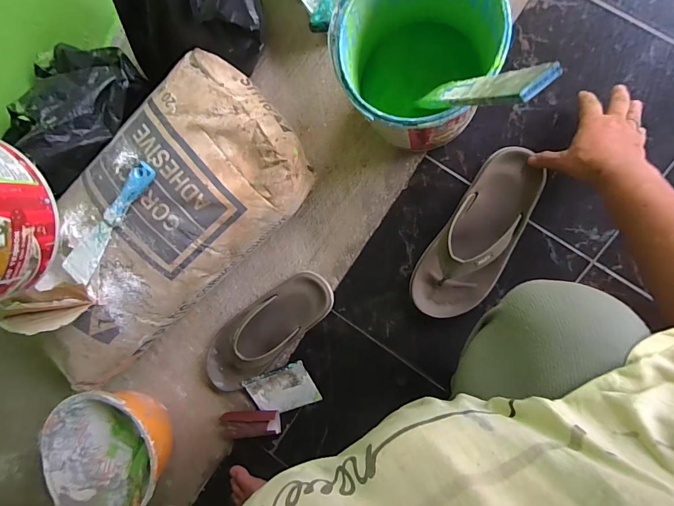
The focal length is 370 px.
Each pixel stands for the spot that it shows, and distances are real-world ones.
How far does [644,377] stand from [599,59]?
1.578 ft

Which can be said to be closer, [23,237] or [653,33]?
[23,237]

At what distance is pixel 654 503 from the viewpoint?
0.184 m

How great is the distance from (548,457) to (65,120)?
2.210ft

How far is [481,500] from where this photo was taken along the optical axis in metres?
0.219

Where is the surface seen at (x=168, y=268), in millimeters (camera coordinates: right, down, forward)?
(-250, 23, 546)

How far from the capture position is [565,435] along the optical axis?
0.252 metres

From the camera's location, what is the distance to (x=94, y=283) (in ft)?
1.780

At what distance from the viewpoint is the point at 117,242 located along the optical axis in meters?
0.533

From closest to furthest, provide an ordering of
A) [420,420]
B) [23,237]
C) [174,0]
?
[420,420] < [23,237] < [174,0]

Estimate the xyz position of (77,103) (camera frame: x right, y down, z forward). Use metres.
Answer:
(-0.376, -0.216, 0.533)

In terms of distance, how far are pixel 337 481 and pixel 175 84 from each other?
0.521 meters

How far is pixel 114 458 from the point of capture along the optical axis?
0.757 meters

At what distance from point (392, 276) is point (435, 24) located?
0.376 m

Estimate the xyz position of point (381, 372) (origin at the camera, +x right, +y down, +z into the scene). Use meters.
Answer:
(0.077, 0.208, 0.641)

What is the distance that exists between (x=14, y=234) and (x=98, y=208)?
0.218 meters

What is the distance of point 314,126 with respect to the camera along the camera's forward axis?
628 mm

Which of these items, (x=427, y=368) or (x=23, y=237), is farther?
(x=427, y=368)

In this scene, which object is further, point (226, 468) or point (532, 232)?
point (226, 468)

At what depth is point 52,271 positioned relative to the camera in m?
0.593

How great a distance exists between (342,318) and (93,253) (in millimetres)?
395

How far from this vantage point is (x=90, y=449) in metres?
0.739

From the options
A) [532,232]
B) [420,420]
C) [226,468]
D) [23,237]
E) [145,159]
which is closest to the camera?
[420,420]
